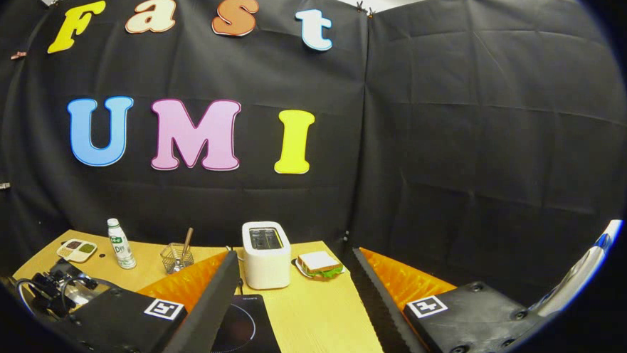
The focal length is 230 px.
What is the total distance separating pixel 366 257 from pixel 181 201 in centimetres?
95.8

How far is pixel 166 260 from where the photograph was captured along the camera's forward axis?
0.539m

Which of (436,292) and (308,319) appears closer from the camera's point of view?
(436,292)

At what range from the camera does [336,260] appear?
0.720 m

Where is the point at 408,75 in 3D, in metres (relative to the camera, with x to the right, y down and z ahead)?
(0.501, -0.566, 0.994)

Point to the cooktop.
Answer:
[247,346]

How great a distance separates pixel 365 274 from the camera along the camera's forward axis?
0.120 m

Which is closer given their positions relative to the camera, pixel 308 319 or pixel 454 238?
pixel 308 319

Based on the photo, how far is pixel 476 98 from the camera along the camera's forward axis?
734 mm

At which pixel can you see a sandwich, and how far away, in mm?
[321,263], 682 mm

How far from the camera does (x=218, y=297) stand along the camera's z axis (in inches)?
3.89

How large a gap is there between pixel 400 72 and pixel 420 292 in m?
1.232

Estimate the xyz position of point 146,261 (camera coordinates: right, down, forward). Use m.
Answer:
(-0.575, 0.368, 0.605)

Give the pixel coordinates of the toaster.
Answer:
[266,254]

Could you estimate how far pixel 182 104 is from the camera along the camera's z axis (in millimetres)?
819

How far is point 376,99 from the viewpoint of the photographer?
3.781 feet

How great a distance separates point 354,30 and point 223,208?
4.599 ft

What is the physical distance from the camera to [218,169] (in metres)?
0.926

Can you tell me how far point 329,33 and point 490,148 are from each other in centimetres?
109.6

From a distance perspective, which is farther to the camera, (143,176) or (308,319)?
(143,176)
